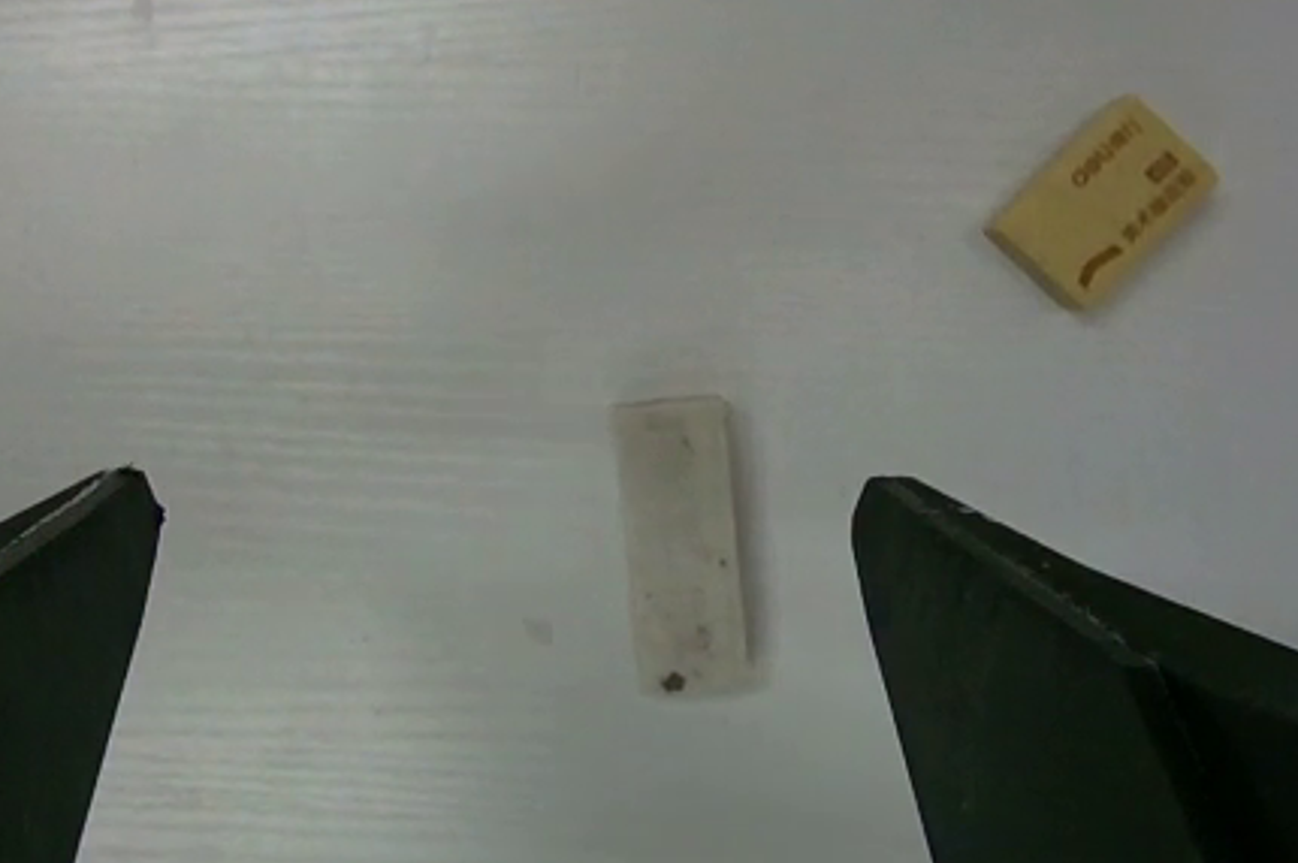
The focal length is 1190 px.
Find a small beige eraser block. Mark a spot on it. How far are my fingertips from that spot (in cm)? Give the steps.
Where the fingertips would meet: at (497, 502), depth ≈ 14.9 cm
Small beige eraser block: at (1127, 182), depth ≈ 20.3 cm
Ahead = object depth - fingertip depth = 20.3 - 14.9 = 5.4 cm
Right of the fingertips ≈ 10.8 cm
Down from the fingertips ≈ -4.7 cm
Distance = √(ahead² + right² + down²) = √(5.4² + 10.8² + (-4.7)²) = 13.0 cm
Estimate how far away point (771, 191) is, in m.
0.223
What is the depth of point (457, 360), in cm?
23.2
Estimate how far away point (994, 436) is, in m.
0.217
